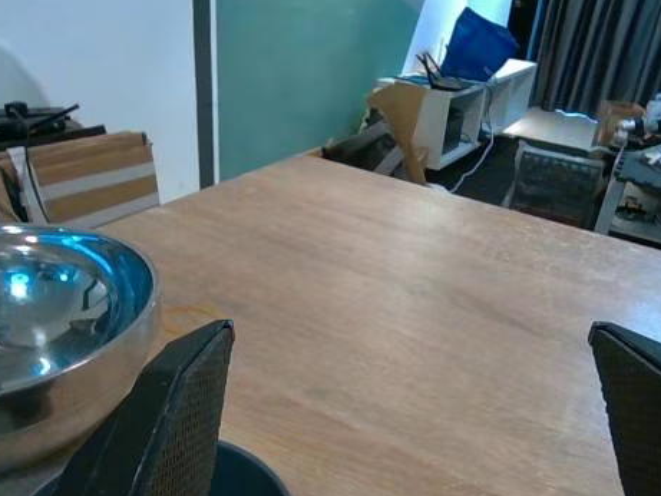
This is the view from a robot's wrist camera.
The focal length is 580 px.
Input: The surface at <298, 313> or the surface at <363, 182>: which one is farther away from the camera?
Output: The surface at <363, 182>
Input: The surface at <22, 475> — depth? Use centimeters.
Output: 26cm
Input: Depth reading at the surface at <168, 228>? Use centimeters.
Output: 53cm
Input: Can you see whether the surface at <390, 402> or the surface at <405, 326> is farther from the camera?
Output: The surface at <405, 326>
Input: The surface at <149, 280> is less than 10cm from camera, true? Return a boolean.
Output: False
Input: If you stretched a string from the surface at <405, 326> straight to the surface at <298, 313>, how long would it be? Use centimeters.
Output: 8cm
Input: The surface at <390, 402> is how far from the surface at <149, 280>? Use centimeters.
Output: 15cm
